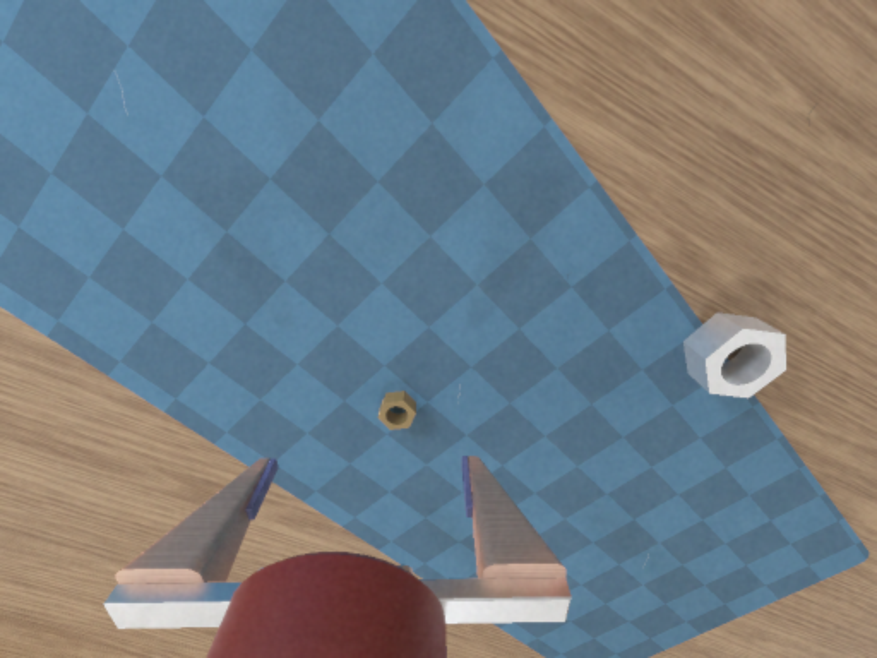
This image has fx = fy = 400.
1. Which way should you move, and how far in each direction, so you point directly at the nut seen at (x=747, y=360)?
Right 16.8 cm and up 2.2 cm
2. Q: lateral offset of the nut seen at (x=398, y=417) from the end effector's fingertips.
Right 0.7 cm
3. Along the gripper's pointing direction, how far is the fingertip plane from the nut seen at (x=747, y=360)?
3.8 cm
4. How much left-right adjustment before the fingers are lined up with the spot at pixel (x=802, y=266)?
Right 18.4 cm
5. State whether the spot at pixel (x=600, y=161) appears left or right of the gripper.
Right
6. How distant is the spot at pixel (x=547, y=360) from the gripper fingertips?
9.2 cm
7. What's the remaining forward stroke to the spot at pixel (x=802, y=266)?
4.7 cm
